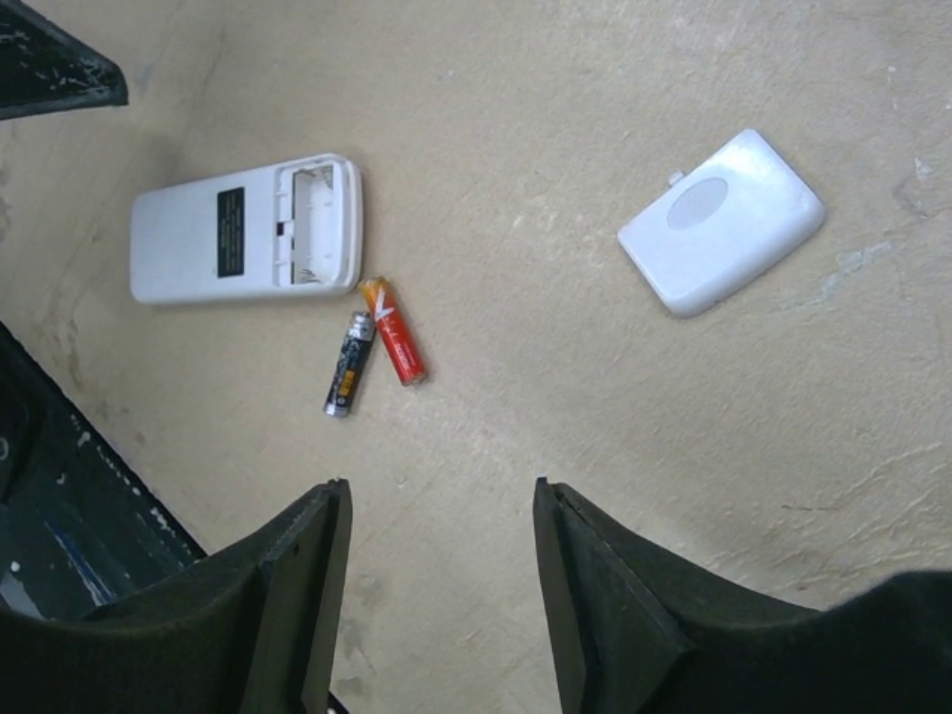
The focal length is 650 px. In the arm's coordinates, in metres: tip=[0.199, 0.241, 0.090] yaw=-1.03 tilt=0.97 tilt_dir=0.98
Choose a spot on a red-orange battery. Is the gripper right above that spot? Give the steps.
Red-orange battery: pixel (380, 296)
Going straight down, the gripper lands at: (567, 451)
Error right in the picture ~ -0.070 m
Error up in the picture ~ 0.055 m
Picture right, in the arm's axes = (cos(yaw), sin(yaw)) = (cos(-1.03), sin(-1.03)) = (0.515, -0.857)
Picture up, in the arm's axes = (-sin(yaw), cos(yaw)) = (0.857, 0.515)
Move = error right * picture right + error up * picture up = -0.070 * (0.515, -0.857) + 0.055 * (0.857, 0.515) = (0.011, 0.088) m
New position = tip + move = (0.199, 0.241) + (0.011, 0.088) = (0.210, 0.329) m
Length of the move = sqrt(0.011**2 + 0.088**2) = 0.089 m
Lined up (within 0.02 m)? 0.089 >= 0.02, so no
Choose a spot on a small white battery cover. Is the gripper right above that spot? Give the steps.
Small white battery cover: pixel (738, 211)
Going straight down, the gripper lands at: (567, 451)
Error right in the picture ~ 0.054 m
Error up in the picture ~ 0.071 m
Picture right, in the arm's axes = (cos(yaw), sin(yaw)) = (cos(-1.03), sin(-1.03)) = (0.515, -0.857)
Picture up, in the arm's axes = (-sin(yaw), cos(yaw)) = (0.857, 0.515)
Move = error right * picture right + error up * picture up = 0.054 * (0.515, -0.857) + 0.071 * (0.857, 0.515) = (0.089, -0.010) m
New position = tip + move = (0.199, 0.241) + (0.089, -0.010) = (0.288, 0.231) m
Length of the move = sqrt(0.089**2 + (-0.010)**2) = 0.090 m
Lined up (within 0.02 m)? 0.090 >= 0.02, so no
